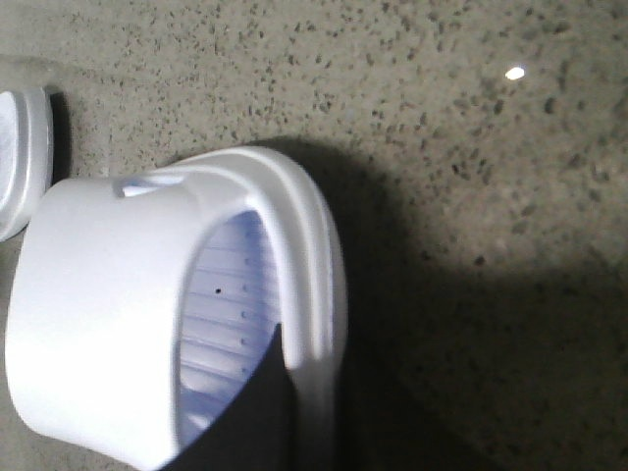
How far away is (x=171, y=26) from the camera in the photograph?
205 millimetres

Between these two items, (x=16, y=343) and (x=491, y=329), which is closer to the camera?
(x=491, y=329)

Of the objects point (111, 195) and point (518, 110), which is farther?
point (111, 195)

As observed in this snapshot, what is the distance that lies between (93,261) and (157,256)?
1.00 inches

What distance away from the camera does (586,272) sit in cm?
9.4

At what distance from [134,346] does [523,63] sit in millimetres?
112

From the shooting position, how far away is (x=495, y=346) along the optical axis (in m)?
0.107

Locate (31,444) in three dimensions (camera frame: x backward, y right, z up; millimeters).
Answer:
(-368, -218, -166)

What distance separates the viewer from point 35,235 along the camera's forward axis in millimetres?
154

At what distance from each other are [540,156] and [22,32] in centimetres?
39.8

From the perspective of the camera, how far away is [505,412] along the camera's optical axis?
0.348 ft

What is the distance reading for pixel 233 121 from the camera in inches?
6.92

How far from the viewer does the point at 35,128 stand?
0.286 metres

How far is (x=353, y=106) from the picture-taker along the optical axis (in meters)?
0.135

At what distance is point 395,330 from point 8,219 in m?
0.277

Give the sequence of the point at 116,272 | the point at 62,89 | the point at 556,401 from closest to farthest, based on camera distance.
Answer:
the point at 556,401, the point at 116,272, the point at 62,89

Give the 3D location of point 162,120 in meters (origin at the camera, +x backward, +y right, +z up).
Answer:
(-0.213, -0.069, 0.046)

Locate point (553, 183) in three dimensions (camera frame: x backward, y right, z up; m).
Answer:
(-0.098, 0.048, 0.009)

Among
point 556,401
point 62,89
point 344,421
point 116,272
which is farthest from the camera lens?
point 62,89

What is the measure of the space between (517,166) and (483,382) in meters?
0.049

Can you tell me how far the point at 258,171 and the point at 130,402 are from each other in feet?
0.220

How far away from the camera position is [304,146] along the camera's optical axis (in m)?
0.149
